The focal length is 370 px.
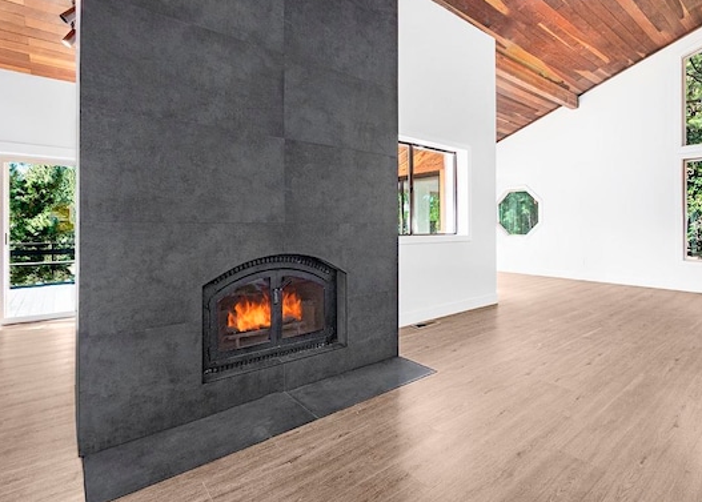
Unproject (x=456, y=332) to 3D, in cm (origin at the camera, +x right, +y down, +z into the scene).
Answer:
(110, 83, 377)

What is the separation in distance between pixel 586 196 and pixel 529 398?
20.8 ft

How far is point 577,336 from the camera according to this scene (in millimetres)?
3574

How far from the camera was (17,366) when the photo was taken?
3123 mm

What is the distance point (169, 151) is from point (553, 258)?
779 centimetres

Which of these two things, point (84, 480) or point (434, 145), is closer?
point (84, 480)

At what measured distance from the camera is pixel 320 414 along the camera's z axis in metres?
2.18

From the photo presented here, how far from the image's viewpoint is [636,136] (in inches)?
251

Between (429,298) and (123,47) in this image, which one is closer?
(123,47)

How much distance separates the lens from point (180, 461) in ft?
5.87

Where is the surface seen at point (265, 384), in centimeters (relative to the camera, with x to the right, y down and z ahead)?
(-55, 86, 244)

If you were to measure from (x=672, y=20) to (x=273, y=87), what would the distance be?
658cm

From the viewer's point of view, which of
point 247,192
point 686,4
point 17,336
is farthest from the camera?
point 686,4

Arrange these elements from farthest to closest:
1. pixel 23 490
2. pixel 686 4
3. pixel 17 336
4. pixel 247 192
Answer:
1. pixel 686 4
2. pixel 17 336
3. pixel 247 192
4. pixel 23 490

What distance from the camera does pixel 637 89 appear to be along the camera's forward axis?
20.8ft

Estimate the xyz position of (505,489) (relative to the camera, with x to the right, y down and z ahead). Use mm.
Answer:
(650, 995, 1535)

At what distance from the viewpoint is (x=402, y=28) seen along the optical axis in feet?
12.6

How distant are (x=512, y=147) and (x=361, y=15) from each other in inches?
261

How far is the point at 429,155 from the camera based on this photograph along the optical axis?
4519 mm

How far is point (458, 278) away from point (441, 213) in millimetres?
866

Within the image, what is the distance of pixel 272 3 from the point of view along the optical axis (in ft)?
7.74

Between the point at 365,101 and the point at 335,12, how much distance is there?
0.65 metres

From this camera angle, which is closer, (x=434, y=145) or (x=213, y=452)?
(x=213, y=452)
